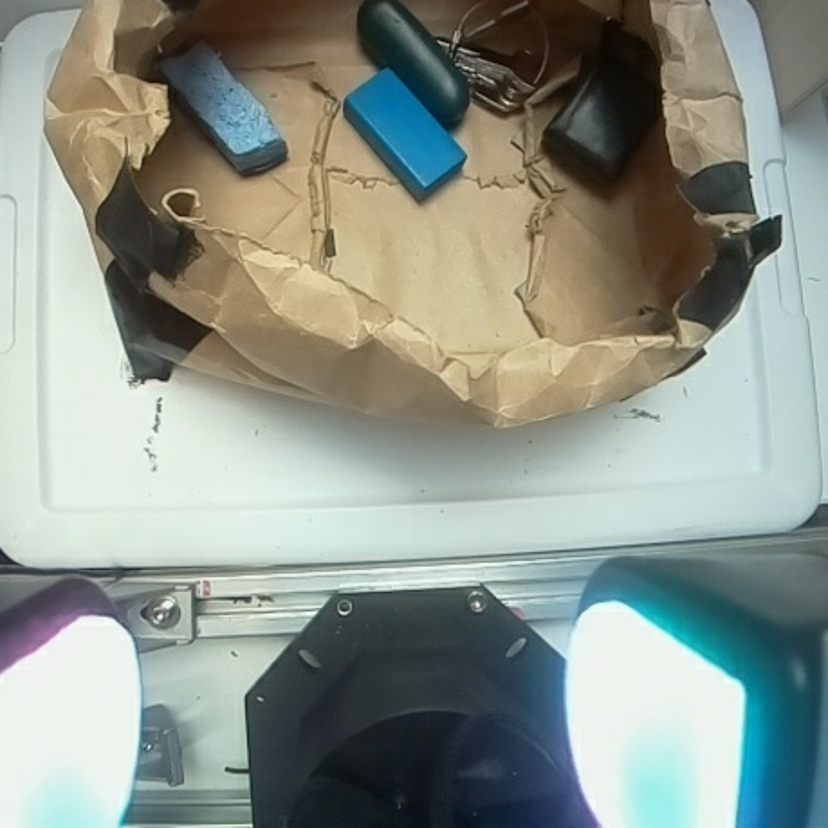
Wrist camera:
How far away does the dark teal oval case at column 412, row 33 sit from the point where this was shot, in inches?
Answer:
10.9 inches
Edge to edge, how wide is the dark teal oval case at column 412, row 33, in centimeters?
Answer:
2.5 centimeters
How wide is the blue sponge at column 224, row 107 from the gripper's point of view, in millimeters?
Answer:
29 millimeters
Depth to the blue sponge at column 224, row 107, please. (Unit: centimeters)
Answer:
27.7 centimeters
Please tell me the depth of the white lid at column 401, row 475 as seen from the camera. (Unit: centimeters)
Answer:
29.0 centimeters
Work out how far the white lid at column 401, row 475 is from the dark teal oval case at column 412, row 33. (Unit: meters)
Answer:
0.213 meters
